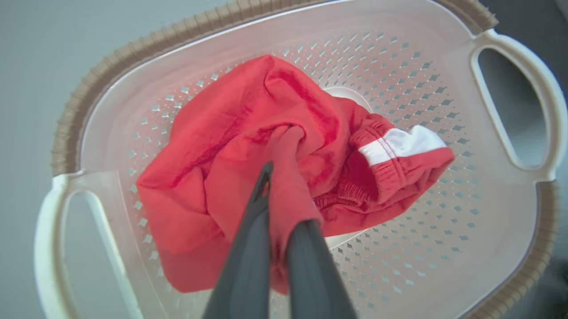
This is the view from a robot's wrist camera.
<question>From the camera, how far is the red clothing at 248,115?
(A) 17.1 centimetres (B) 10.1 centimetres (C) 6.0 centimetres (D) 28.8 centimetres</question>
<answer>(A) 17.1 centimetres</answer>
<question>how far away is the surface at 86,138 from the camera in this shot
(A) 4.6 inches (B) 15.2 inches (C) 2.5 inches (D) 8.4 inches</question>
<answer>(A) 4.6 inches</answer>
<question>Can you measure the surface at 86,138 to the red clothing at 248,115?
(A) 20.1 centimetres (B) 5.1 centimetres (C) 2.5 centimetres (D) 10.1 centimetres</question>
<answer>(D) 10.1 centimetres</answer>
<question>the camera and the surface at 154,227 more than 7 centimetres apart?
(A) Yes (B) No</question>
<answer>(A) Yes</answer>
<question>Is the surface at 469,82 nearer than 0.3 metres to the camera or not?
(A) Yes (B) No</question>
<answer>(A) Yes</answer>
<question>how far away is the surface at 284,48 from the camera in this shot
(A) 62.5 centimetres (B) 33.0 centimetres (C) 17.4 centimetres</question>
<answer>(C) 17.4 centimetres</answer>
